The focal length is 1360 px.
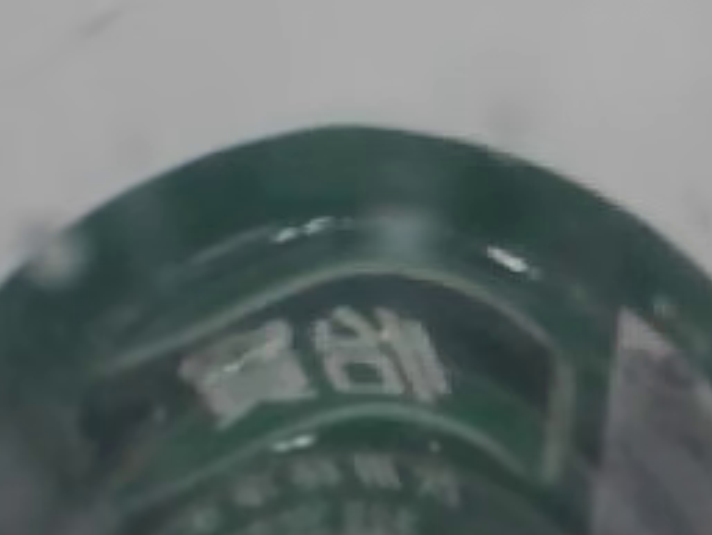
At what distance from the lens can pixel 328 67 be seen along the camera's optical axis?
328mm

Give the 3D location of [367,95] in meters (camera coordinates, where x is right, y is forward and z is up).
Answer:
(0.003, 0.320, 0.041)

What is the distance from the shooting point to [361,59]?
1.087 feet

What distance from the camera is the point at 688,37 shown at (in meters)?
0.346

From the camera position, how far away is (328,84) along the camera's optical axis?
12.65 inches

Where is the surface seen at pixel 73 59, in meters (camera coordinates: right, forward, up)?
(-0.067, 0.319, 0.049)

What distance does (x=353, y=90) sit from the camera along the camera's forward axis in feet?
1.054

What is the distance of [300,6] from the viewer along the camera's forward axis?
347 millimetres

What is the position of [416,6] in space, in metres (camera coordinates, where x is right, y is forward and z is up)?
(0.016, 0.353, 0.068)

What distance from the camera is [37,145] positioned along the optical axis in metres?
0.295

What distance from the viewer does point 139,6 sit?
13.32 inches

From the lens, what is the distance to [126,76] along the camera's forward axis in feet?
1.036
